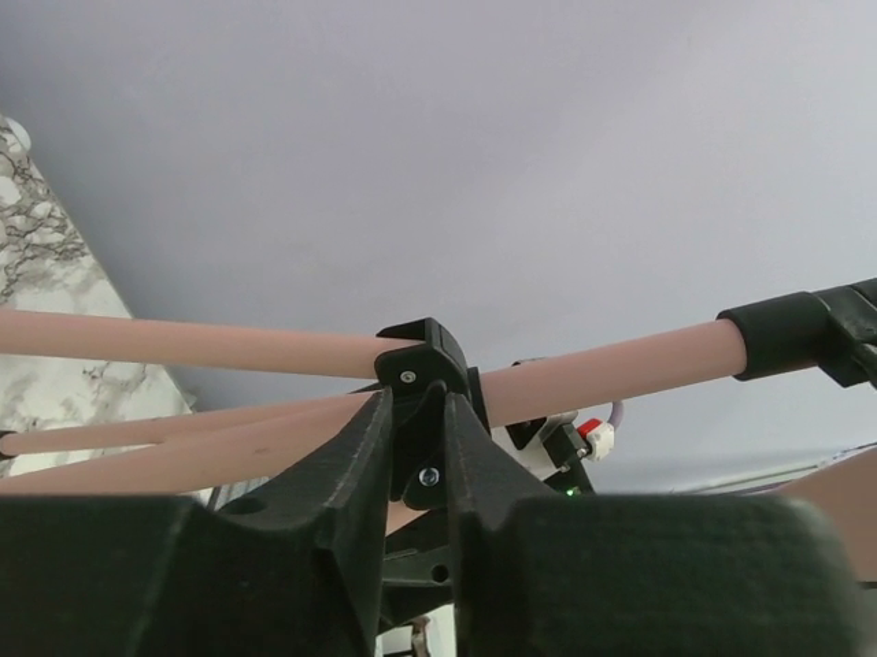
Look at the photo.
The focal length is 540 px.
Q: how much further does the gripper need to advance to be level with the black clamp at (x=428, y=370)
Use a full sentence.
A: The remaining forward travel before the fingers are even with the black clamp at (x=428, y=370) is 1.1 cm.
